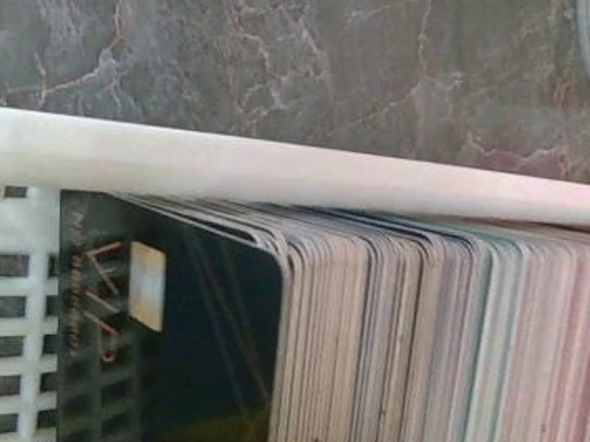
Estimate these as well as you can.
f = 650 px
- sensor-to-spot at (577, 307) distance: 11 cm.
- depth reading for the tray at (158, 149): 8 cm.
- real distance the tray at (158, 149) to the spot at (536, 2): 14 cm.
- straight-line distance the spot at (256, 242) to the spot at (577, 307): 7 cm.
- depth difference (the spot at (536, 2) farther than the spot at (289, 80)): 4 cm.
- farther item, the spot at (256, 242) vs the spot at (133, 93): The spot at (133, 93).
- the spot at (527, 300) distance to camera: 11 cm.
- range the spot at (161, 75) to the spot at (289, 80): 3 cm.
